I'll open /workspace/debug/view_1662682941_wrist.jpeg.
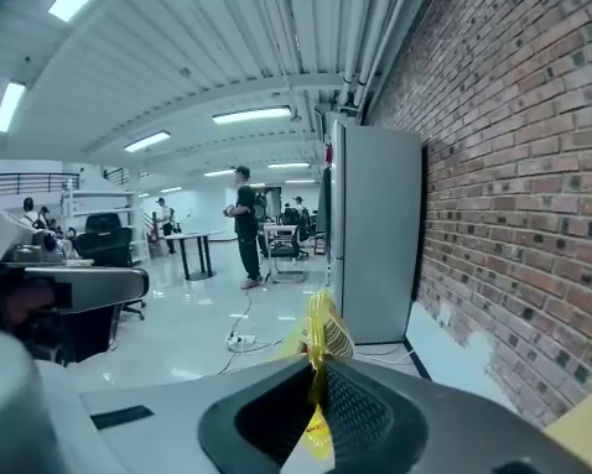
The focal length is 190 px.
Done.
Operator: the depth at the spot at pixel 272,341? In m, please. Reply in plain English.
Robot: Seen from the camera, the spot at pixel 272,341 lies at a depth of 1.34 m.
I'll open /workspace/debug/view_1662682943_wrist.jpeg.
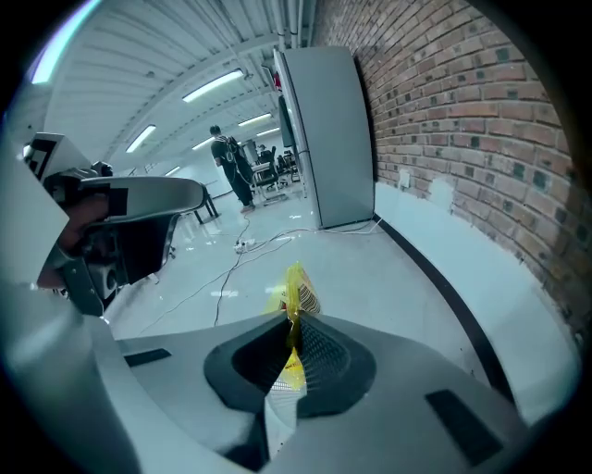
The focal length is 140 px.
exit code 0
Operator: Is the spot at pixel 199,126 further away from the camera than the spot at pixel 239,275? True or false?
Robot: true
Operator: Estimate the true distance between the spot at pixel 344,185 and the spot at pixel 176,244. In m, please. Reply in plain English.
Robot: A straight line from the spot at pixel 344,185 to the spot at pixel 176,244 would be 2.81 m long.
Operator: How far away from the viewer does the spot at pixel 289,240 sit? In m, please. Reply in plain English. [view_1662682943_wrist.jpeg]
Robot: Looking through the camera, the spot at pixel 289,240 is about 1.26 m away.
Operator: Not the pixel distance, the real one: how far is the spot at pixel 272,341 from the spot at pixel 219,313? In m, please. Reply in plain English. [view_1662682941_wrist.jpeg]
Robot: Between the spot at pixel 272,341 and the spot at pixel 219,313, the distance is 0.76 m.
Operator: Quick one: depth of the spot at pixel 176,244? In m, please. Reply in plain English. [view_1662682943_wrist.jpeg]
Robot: The spot at pixel 176,244 is at a depth of 2.08 m.
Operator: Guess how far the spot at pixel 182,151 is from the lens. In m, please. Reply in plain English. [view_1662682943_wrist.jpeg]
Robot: Relative to the camera, the spot at pixel 182,151 sits at a depth of 3.60 m.
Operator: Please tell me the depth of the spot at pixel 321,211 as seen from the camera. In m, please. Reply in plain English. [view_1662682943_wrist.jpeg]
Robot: The picture puts the spot at pixel 321,211 at a depth of 1.16 m.
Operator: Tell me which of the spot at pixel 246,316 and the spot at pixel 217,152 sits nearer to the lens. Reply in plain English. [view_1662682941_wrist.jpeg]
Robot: Of the spot at pixel 246,316 and the spot at pixel 217,152, the one in front from the camera's view is the spot at pixel 246,316.
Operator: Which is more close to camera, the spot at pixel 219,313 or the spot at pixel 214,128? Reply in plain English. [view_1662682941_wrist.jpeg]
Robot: Comparing how far the spot at pixel 219,313 and the spot at pixel 214,128 are from the camera, the nearer is the spot at pixel 219,313.
